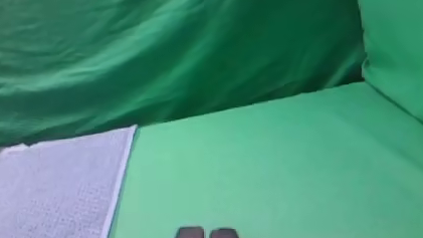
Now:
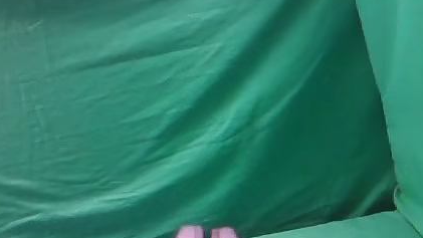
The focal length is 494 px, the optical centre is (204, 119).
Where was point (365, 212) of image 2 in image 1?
[334, 85]
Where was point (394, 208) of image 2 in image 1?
[362, 79]
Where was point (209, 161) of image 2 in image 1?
[176, 29]
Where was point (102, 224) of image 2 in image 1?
[68, 99]
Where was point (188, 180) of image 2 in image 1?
[155, 50]
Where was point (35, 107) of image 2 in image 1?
out of view
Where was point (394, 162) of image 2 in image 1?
[366, 28]
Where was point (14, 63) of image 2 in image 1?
out of view
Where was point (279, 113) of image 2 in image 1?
out of view
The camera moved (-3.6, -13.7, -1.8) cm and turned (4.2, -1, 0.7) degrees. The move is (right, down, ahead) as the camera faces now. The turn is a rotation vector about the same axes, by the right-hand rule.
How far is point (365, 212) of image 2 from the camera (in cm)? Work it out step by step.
In image 1: (334, 85)
Lens distortion: small
Corrected for the turn = (334, 85) rotated by (-4.2, 1, -0.7) degrees = (343, 120)
Shift in y = 120 − 212 = -92 px
Pixels from centre = 120 − 119 = 1 px
Depth = (focal length × move down − pixels from centre × move ahead) / shift = (494 × (-13.7) − 1 × (-1.8)) / (-92) = (-6767.8 − (-1.8)) / (-92) = -6766 / (-92) = 73.5 cm
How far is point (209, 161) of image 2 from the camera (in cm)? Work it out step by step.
In image 1: (176, 29)
Lens distortion: small
Corrected for the turn = (176, 29) rotated by (-4.2, 1, -0.7) degrees = (184, 66)
Shift in y = 66 − 161 = -95 px
Pixels from centre = 66 − 119 = -53 px
Depth = (focal length × move down − pixels from centre × move ahead) / shift = (494 × (-13.7) − (-53) × (-1.8)) / (-95) = (-6767.8 − 95.4) / (-95) = -6863.2 / (-95) = 72.2 cm
